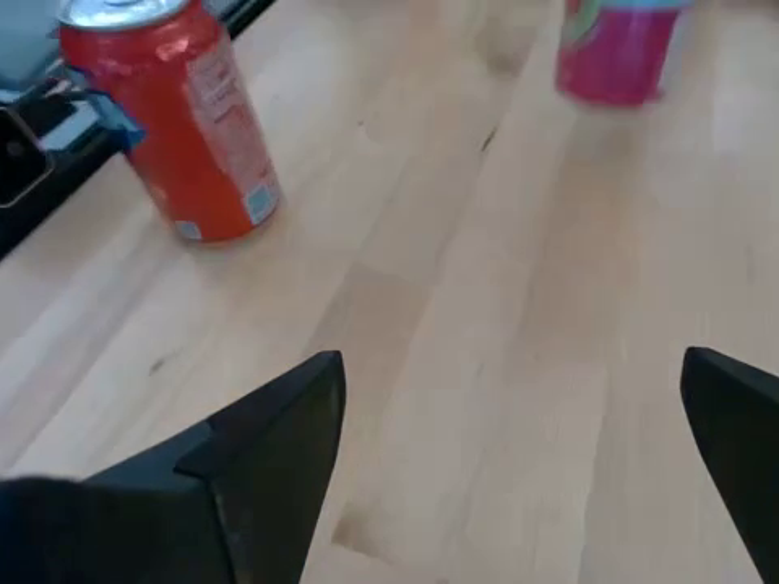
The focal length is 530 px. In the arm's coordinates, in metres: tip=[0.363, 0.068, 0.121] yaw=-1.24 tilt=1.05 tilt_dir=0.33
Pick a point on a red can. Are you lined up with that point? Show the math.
Red can: pixel (177, 132)
Going straight down, the gripper lands at: (480, 539)
Offset right in the image ≈ -0.131 m
Offset up in the image ≈ 0.141 m
Image right, in the arm's axes = (cos(yaw), sin(yaw)) = (cos(-1.24), sin(-1.24)) = (0.325, -0.946)
Image up, in the arm's axes = (-sin(yaw), cos(yaw)) = (0.946, 0.325)
Move = offset right * image right + offset up * image up = -0.131 * (0.325, -0.946) + 0.141 * (0.946, 0.325) = (0.091, 0.170) m
New position = tip + move = (0.363, 0.068) + (0.091, 0.170) = (0.454, 0.238) m
Length of the move = sqrt(0.091^2 + 0.170^2) = 0.193 m
Lined up (within 0.02 m)? 0.193 >= 0.02, so no
